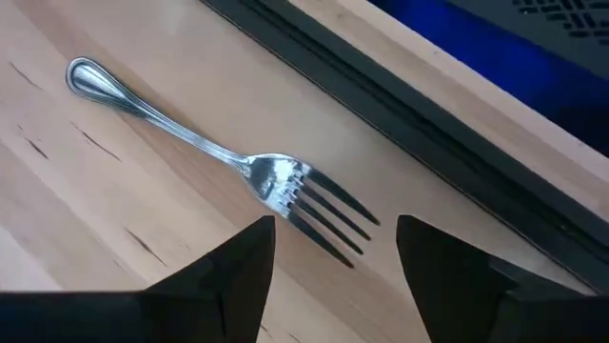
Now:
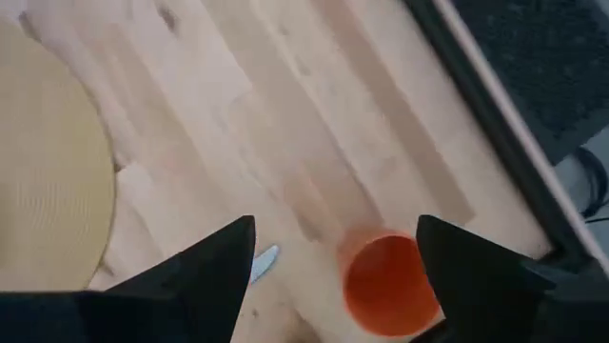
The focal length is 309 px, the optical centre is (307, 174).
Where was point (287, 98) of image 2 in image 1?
out of view
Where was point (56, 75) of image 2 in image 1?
out of view
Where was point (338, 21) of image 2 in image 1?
[224, 191]
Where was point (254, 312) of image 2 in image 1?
out of view
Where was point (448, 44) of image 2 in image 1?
[480, 165]
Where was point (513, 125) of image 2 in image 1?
out of view
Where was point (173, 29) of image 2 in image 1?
out of view
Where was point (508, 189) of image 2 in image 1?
out of view
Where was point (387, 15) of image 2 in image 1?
[314, 141]
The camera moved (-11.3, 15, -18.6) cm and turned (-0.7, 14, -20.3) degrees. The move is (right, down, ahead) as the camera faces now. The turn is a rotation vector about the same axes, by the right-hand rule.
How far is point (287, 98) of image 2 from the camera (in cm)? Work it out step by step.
Match in image 1: out of view, so can't triangulate
Estimated depth ≈ 33.0 cm
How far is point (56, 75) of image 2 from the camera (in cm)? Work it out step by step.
Match in image 1: out of view, so can't triangulate
Estimated depth ≈ 32.4 cm
